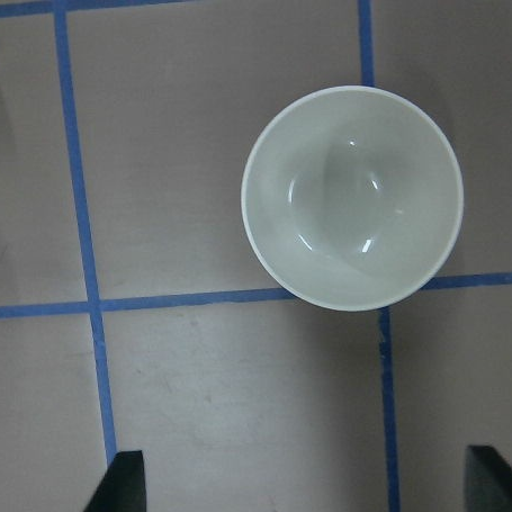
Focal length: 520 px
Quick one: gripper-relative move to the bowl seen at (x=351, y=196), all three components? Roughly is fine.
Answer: right 0.06 metres, then up 0.09 metres, then forward 0.28 metres
